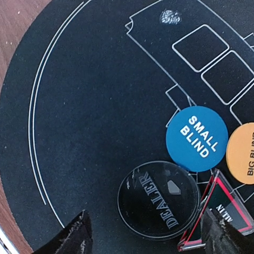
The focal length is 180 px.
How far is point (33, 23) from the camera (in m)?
0.153
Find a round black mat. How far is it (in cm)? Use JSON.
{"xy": [78, 106], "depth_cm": 13.7}
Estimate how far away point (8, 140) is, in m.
0.136
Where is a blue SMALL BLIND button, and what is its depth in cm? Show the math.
Position in the image: (200, 138)
Edge pixels: (190, 170), (202, 106)
Span in the image = √((202 - 190)² + (170 - 106)²) = 65 px
Actual span ≈ 4.8 cm
Depth = focal length × actual span / span in the image = 180 × 4.8 / 65 = 13.3 cm
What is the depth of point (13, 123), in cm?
13.8
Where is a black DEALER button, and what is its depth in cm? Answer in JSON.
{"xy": [158, 200], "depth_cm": 12.3}
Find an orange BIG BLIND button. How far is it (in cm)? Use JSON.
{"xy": [250, 153], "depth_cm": 12.3}
